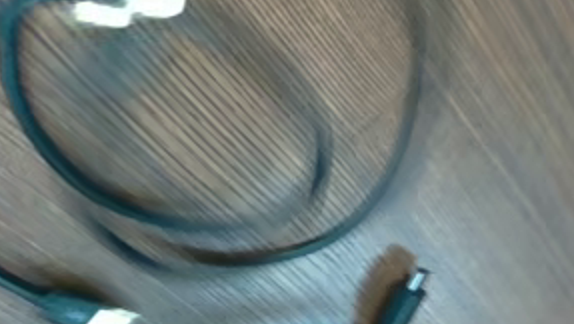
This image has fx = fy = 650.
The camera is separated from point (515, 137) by 29.5 cm.
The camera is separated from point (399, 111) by 26.6 cm.
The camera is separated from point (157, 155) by 23.3 cm.
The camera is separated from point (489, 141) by 29.0 cm.
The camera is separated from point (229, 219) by 25.3 cm.
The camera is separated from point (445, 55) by 26.5 cm.
